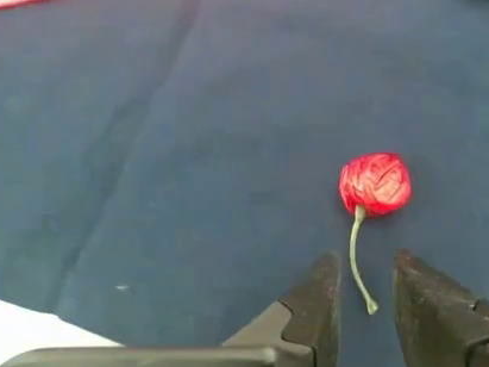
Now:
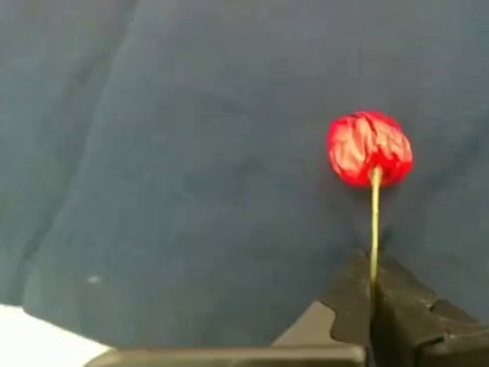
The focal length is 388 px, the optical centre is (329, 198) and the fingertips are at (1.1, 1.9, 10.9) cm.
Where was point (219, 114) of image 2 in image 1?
[242, 152]
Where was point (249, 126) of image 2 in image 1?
[269, 163]
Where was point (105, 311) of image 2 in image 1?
[130, 316]
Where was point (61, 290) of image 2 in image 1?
[91, 296]
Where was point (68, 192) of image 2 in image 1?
[102, 211]
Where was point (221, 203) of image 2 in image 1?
[239, 225]
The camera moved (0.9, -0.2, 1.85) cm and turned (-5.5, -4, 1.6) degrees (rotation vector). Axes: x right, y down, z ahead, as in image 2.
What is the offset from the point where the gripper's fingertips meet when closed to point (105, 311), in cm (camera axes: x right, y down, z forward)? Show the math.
In image 1: (130, 316)
Lens distortion: small
Without the rotation = (130, 316) rotated by (5.5, 4, -1.6) degrees = (170, 278)
Shift in x = 170 − 105 = 65 px
Pixels from centre = 170 − 329 = -159 px
Depth = (focal length × move right − pixels from centre × move ahead) / shift = (388 × 0.9 − (-159) × 1.85) / 65 = (349.2 − (-294.15)) / 65 = 643.35 / 65 = 9.9 cm
Right of the camera = (x − centre x) × depth / focal length = (105 − 329) × 9.9 / 388 = -5.7 cm
Down from the camera = (y − centre y) × depth / focal length = (311 − 198) × 9.9 / 388 = 2.9 cm
From the fingertips = (right, down, depth) − fingertips = (-5.7, 2.9, 9.9) − (1.1, 1.9, 10.9) = (-6.8, 1.0, -1.0) cm
If I closed now, would that point be between the fingertips? no
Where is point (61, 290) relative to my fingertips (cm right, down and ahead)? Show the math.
In image 1: (91, 296)
Lens distortion: small
Without the rotation = (91, 296) rotated by (5.5, 4, -1.6) degrees = (133, 260)
Shift in x = 133 − 61 = 72 px
Pixels from centre = 133 − 329 = -196 px
Depth = (focal length × move right − pixels from centre × move ahead) / shift = (388 × 0.9 − (-196) × 1.85) / 72 = (349.2 − (-362.6)) / 72 = 711.8 / 72 = 9.9 cm
Right of the camera = (x − centre x) × depth / focal length = (61 − 329) × 9.9 / 388 = -6.8 cm
Down from the camera = (y − centre y) × depth / focal length = (290 − 198) × 9.9 / 388 = 2.3 cm
From the fingertips = (right, down, depth) − fingertips = (-6.8, 2.3, 9.9) − (1.1, 1.9, 10.9) = (-7.9, 0.4, -1.0) cm
If I closed now, would that point be between the fingertips? no
